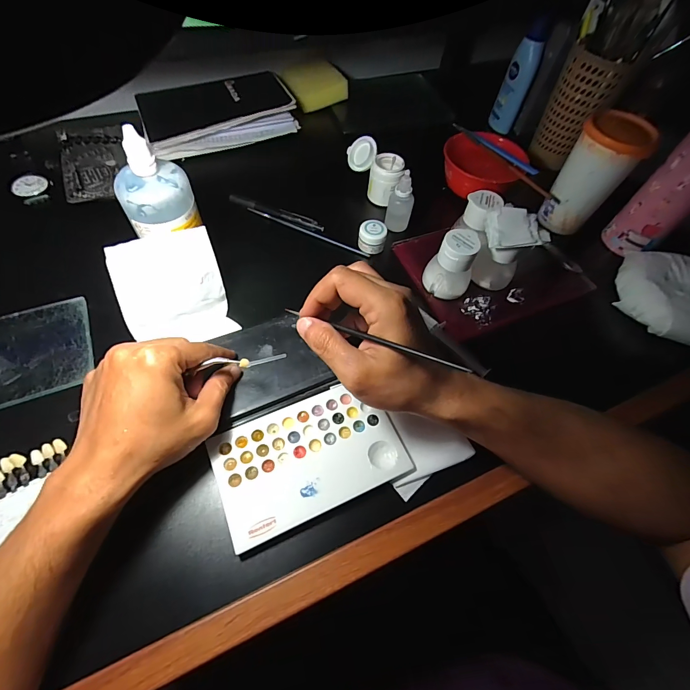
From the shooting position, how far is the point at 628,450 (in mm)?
259

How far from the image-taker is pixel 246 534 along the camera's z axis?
0.27m

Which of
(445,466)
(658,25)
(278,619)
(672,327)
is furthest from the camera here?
(658,25)

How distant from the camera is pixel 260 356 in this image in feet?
1.12

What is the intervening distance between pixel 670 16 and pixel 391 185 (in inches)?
14.99

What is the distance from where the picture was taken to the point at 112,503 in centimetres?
22.8

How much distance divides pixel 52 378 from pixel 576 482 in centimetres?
44.8

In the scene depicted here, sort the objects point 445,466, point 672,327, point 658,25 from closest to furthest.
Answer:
point 445,466 < point 672,327 < point 658,25

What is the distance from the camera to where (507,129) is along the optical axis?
23.03 inches

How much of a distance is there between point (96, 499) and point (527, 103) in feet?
2.38

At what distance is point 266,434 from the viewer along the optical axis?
0.31 m

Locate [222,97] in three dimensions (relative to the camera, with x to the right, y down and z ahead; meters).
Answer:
(-0.179, -0.361, 0.527)

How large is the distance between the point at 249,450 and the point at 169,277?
7.11 inches

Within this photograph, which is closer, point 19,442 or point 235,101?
point 19,442

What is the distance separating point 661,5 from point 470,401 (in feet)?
1.95

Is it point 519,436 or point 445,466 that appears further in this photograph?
point 445,466

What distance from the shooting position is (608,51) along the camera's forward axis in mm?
434

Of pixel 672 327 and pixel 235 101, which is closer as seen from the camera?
pixel 672 327

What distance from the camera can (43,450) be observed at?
0.29 metres

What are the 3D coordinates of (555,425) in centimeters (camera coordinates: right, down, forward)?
(15.4, 5.9, 26.4)

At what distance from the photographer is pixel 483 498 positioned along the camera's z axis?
1.008 ft

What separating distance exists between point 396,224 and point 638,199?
286 millimetres

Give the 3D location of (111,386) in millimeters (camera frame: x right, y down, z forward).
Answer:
(-159, 28, 245)
